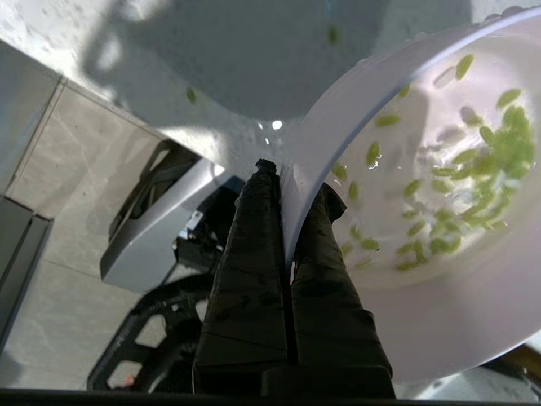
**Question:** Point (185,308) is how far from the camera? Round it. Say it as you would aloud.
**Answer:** Twenty-four centimetres.

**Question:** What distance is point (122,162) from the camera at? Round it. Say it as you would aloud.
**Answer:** One hundred eleven centimetres.

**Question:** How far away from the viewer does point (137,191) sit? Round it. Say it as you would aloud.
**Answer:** One hundred seventeen centimetres.

